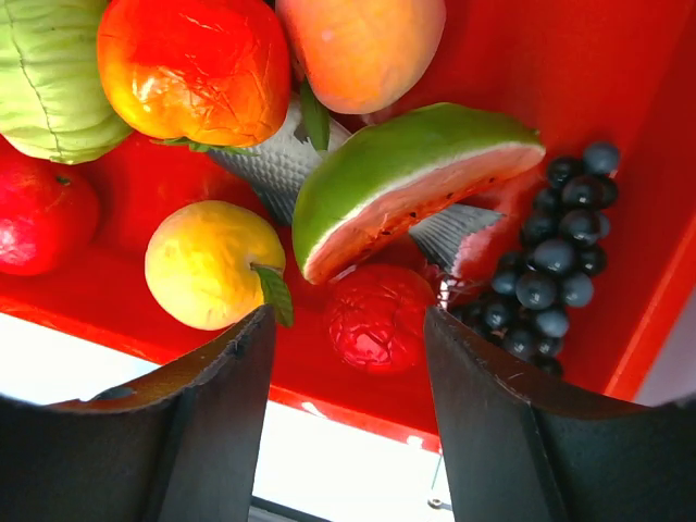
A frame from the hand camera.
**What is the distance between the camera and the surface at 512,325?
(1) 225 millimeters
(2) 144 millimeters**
(1)

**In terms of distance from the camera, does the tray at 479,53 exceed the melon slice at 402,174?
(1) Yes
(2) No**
(1)

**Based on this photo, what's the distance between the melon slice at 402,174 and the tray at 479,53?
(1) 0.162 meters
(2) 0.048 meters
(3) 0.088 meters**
(3)

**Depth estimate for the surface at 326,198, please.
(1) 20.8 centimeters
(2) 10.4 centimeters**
(1)

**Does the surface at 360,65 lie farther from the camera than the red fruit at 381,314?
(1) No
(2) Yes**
(1)

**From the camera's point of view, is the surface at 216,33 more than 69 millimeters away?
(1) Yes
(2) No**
(1)

